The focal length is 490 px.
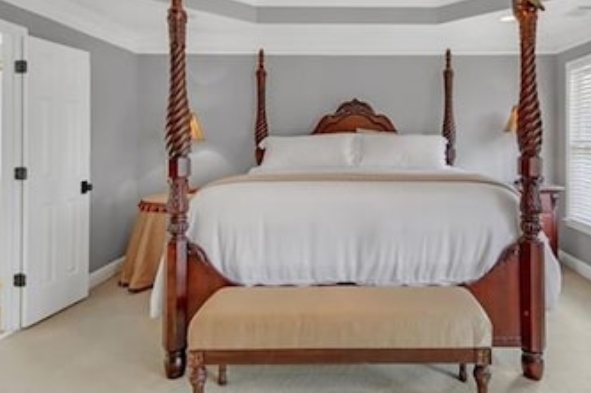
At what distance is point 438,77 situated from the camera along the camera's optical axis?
4.90 metres

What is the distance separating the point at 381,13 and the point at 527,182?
2713 mm

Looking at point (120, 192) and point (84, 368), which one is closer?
point (84, 368)

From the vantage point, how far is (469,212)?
2581 mm

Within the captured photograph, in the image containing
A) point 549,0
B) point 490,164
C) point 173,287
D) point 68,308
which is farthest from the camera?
point 490,164

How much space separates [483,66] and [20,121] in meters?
4.10

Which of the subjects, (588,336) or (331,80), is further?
(331,80)

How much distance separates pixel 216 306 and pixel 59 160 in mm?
2269

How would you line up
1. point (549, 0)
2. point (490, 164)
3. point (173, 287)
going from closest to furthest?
point (173, 287) → point (549, 0) → point (490, 164)

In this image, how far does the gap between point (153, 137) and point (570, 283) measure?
4216 mm

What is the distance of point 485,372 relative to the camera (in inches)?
86.0

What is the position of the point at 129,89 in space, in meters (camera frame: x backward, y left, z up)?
(-5.09, 1.62, 1.10)

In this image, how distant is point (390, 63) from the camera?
4.93 m

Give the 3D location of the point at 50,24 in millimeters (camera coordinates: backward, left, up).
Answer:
(-3888, 1821, 1332)

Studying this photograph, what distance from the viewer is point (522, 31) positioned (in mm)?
2511

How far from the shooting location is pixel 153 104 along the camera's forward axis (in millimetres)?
5211

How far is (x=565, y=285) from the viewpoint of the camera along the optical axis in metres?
4.08

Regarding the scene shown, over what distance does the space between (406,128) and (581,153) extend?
1710 mm

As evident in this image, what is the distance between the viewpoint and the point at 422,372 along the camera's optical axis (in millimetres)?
2754

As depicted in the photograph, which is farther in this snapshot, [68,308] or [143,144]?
[143,144]

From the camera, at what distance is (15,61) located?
11.7 feet

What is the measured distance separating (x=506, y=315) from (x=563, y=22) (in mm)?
2804

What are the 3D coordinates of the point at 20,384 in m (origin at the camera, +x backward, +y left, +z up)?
(-2.97, 1.40, -0.95)
